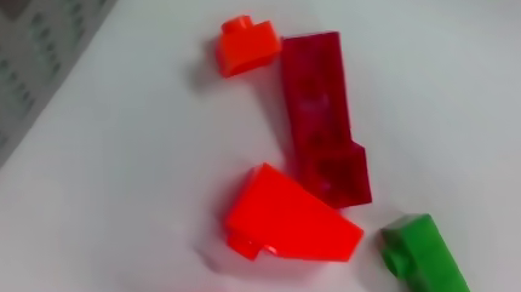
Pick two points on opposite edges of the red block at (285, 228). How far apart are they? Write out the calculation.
True span: about 3.1 cm
Edge pixels: (235, 197), (339, 262)
Span in the image = sqrt((339 - 235)^2 + (262 - 197)^2) = 123 px
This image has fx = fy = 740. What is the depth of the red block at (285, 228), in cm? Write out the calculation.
Depth = focal length * true span / span in the image = 740 * 3.1 / 123 = 18.7 cm
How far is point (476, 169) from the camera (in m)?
0.213
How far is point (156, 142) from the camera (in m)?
0.207
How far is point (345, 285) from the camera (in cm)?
20.2
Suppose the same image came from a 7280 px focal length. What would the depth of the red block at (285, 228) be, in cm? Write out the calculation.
Depth = focal length * true span / span in the image = 7280 * 3.1 / 123 = 183.5 cm
